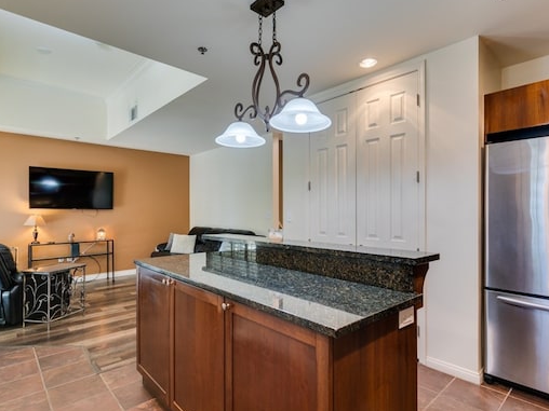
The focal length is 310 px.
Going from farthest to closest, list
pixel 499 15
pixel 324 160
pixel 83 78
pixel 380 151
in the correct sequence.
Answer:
pixel 83 78 → pixel 324 160 → pixel 380 151 → pixel 499 15

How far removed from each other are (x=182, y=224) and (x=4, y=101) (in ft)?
11.9

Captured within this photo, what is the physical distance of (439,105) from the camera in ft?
7.95

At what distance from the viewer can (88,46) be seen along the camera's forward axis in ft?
12.2

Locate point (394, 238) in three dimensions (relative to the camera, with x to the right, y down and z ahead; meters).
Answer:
(1.07, 0.30, 2.69)

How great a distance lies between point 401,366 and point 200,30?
2.38m

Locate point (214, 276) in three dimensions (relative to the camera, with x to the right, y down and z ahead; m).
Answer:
(-0.33, 0.40, 1.76)

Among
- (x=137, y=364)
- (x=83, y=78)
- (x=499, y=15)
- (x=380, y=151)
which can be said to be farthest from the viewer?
(x=83, y=78)

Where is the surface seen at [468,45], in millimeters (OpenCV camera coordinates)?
(1462, -1202, 2257)

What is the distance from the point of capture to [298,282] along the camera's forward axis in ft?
5.29

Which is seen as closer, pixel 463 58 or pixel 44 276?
pixel 463 58

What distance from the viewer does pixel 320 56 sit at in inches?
101

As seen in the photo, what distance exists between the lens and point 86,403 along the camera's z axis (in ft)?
7.17

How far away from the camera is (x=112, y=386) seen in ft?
7.87

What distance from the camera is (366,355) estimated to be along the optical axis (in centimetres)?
115

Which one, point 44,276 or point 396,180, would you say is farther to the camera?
point 44,276

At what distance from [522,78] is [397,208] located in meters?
1.59

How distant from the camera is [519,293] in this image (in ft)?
6.93

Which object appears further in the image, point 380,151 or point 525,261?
point 380,151

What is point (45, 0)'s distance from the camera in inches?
76.1

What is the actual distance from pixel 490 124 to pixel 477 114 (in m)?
0.16

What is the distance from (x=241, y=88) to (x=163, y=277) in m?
2.11

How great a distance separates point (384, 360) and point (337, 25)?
81.4 inches
